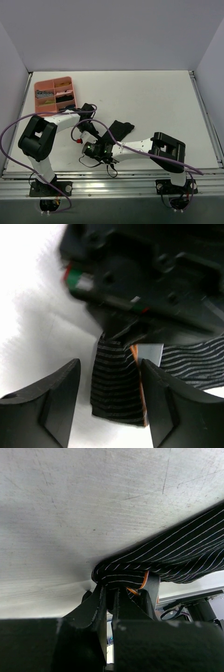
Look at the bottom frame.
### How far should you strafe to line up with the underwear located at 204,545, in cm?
Right 6 cm.

